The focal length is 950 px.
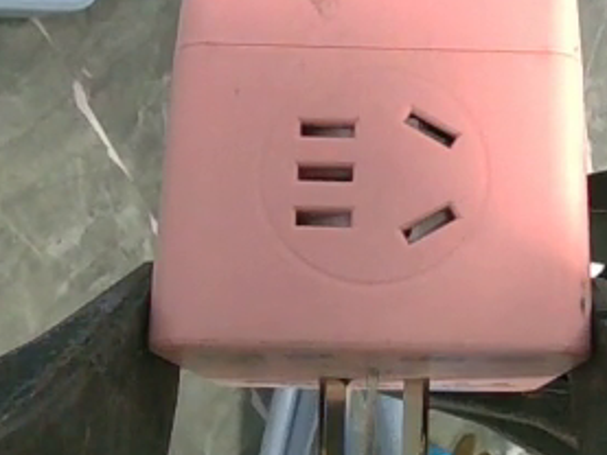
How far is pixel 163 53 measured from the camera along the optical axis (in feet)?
0.856

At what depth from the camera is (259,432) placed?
289mm

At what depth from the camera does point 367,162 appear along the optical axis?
12.0cm

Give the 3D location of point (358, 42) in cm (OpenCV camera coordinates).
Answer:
(0.7, -2.4, 12.3)

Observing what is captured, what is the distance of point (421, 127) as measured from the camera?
0.122 meters

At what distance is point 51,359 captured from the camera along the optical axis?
10.7 centimetres

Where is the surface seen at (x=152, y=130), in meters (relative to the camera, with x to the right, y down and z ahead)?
(-0.040, -0.027, 0.261)

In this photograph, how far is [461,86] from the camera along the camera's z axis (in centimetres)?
12.1

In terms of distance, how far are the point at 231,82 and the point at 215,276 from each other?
0.082 ft

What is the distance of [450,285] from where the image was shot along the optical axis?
11.8 cm

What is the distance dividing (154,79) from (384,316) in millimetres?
159

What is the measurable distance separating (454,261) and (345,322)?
0.62 inches

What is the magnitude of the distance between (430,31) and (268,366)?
1.95 inches

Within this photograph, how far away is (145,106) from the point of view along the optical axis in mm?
259

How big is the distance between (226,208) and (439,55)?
0.034m

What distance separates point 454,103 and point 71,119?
150 mm

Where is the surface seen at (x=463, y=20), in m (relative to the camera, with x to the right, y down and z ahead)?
(0.021, -0.027, 0.122)

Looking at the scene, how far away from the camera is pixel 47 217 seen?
247 millimetres
